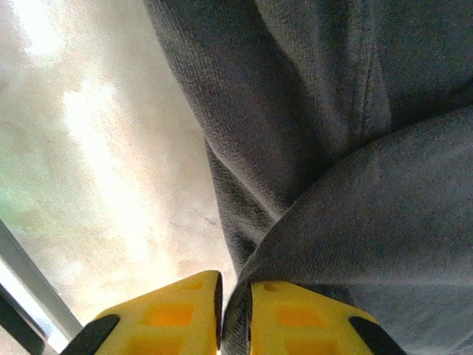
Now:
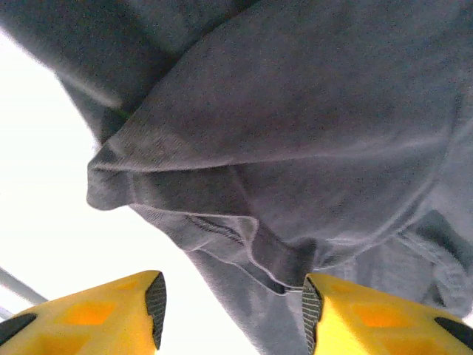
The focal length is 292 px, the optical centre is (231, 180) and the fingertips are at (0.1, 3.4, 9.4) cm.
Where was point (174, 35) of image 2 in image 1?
[333, 141]
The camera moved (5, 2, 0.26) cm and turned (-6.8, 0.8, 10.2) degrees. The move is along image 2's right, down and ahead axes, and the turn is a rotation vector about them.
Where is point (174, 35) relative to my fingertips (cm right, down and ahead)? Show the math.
Match in image 1: (333, 141)
Lens distortion: small
Corrected for the turn = (333, 141) rotated by (6.8, -0.8, -10.2) degrees = (319, 88)
Disparity in x = 319 - 174 = 145 px
Pixels from centre = 319 - 231 = 88 px
Depth = (focal length * move right - pixels from centre * move ahead) / disparity = (292 * 5 - 88 * 0.26) / 145 = (1460 - 22.88) / 145 = 1437.12 / 145 = 9.9 cm
Right of the camera = (x - centre x) * depth / focal length = (174 - 231) * 9.9 / 292 = -1.9 cm
Down from the camera = (y - centre y) * depth / focal length = (35 - 180) * 9.9 / 292 = -4.9 cm
From the fingertips = (right, down, depth) - fingertips = (-1.9, -4.9, 9.9) - (0.1, 3.4, 9.4) = (-2.0, -8.3, 0.5) cm
If I closed now, would that point be between the fingertips? no
